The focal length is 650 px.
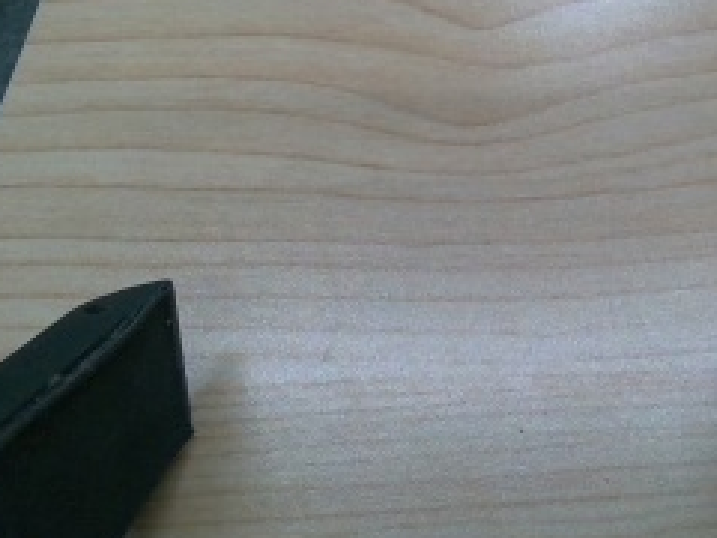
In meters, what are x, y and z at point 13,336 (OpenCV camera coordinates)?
(-0.053, 0.011, 0.109)

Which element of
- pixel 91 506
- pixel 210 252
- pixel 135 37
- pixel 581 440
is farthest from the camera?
pixel 135 37

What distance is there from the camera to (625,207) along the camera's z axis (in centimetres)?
10.6

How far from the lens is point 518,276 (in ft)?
0.339

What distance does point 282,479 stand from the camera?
0.309 ft

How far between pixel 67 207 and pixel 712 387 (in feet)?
0.362

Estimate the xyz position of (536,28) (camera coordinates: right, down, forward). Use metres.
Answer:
(0.036, -0.048, 0.127)

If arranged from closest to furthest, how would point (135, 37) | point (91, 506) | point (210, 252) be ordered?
point (91, 506) < point (210, 252) < point (135, 37)

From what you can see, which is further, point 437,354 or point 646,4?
point 646,4

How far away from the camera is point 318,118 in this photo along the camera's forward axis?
0.122 meters

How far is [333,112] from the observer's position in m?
0.122

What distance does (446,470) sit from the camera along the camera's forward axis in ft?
0.300

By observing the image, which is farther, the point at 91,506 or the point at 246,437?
the point at 246,437

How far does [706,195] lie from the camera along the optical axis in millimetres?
106

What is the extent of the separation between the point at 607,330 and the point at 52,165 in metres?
0.101

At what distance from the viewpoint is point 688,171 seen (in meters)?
0.108

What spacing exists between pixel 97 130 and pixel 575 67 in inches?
3.56

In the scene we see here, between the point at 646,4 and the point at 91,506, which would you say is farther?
the point at 646,4

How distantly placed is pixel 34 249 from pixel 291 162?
4.5 cm

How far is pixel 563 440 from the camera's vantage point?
0.091 m

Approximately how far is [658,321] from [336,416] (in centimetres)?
5.2

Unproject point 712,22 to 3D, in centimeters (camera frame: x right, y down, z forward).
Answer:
(7.2, -5.0, 12.3)

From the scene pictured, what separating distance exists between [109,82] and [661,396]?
0.115 metres
